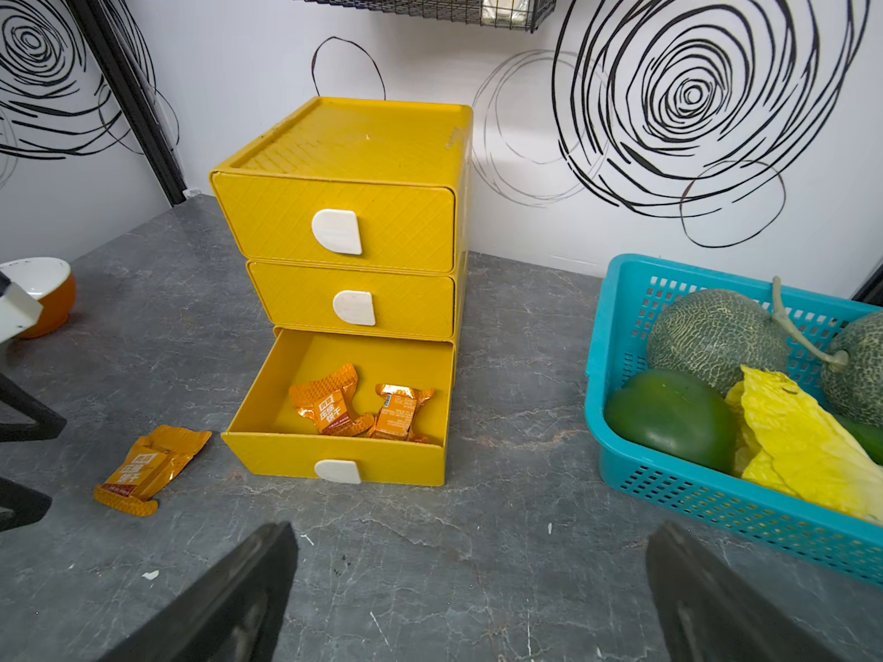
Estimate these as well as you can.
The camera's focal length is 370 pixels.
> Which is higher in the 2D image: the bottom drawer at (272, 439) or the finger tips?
the bottom drawer at (272, 439)
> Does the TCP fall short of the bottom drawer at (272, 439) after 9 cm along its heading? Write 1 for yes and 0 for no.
1
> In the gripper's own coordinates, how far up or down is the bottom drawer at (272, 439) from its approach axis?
down: 4.9 in
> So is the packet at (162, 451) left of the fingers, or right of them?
left
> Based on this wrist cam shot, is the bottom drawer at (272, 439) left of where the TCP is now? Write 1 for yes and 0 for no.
1
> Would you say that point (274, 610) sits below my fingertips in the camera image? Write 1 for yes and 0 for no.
1
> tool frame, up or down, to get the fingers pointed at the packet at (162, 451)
down
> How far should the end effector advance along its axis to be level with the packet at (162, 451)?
7.9 in
